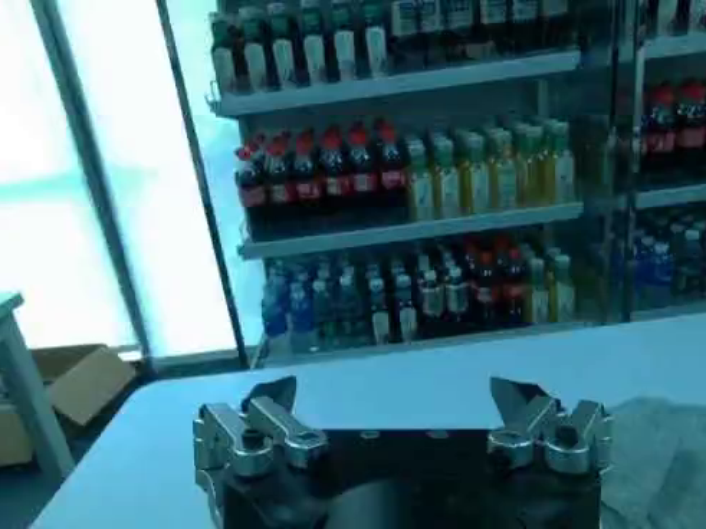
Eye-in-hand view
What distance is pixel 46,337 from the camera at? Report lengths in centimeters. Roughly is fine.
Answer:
About 180cm.
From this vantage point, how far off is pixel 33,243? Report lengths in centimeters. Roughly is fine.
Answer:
About 165cm.
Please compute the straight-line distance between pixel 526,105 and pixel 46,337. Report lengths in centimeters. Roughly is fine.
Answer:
About 187cm.
